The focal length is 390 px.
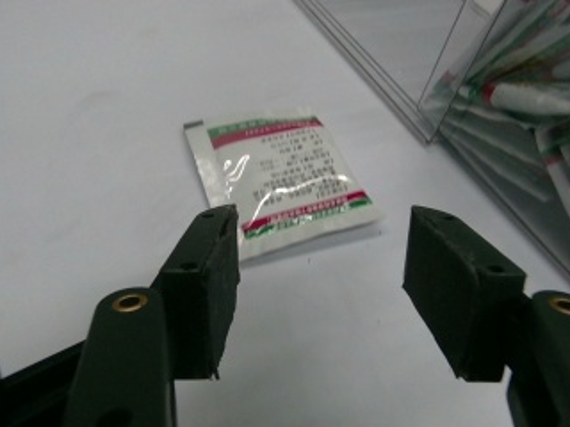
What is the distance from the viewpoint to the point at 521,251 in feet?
0.784

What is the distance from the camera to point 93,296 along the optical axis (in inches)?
7.44

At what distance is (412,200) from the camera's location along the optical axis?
0.253 m

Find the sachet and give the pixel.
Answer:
[280, 178]

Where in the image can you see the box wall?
(407, 61)

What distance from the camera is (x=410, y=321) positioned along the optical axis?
0.651 feet

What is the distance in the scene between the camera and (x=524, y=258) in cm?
23.6
